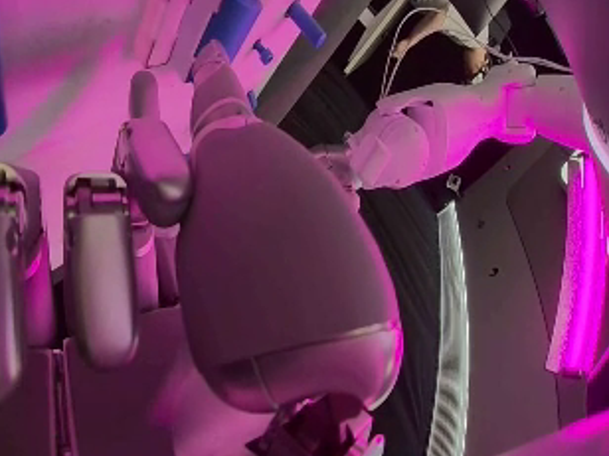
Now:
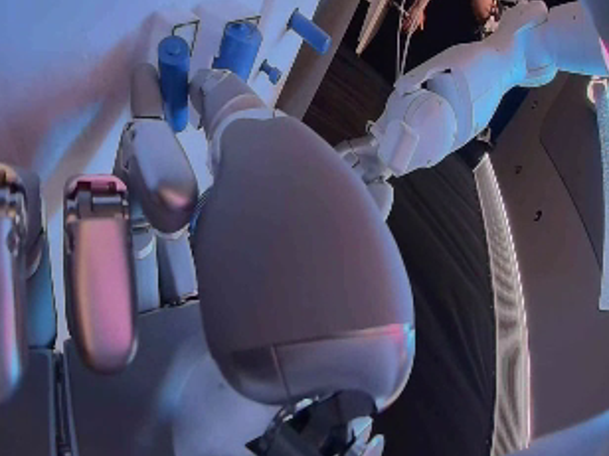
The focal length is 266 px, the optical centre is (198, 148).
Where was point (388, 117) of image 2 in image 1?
[365, 131]
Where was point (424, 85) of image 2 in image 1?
[404, 111]
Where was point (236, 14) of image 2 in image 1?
out of view
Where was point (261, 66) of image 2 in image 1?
[255, 43]
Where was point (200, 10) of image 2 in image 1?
out of view
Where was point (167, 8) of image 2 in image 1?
out of view
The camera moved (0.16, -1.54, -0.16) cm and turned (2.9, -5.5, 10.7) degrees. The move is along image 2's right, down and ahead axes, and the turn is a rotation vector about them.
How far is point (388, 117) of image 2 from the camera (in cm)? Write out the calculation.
In image 1: (365, 131)
Lens distortion: too large to triangulate
Depth ≈ 32.7 cm
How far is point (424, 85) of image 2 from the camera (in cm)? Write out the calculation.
In image 1: (404, 111)
Lens distortion: too large to triangulate
Depth ≈ 30.4 cm
